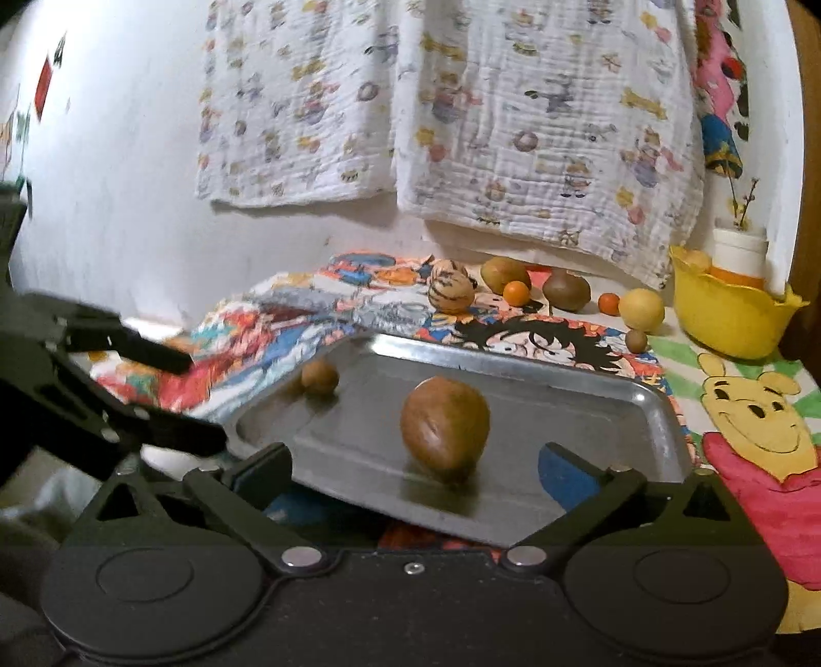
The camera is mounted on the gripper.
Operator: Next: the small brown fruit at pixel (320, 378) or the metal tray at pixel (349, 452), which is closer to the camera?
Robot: The metal tray
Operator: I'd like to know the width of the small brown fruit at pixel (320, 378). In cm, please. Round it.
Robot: 3 centimetres
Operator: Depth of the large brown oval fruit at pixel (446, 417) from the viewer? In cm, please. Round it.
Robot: 20 centimetres
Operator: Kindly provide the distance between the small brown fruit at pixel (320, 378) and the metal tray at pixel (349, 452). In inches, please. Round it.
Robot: 3 inches
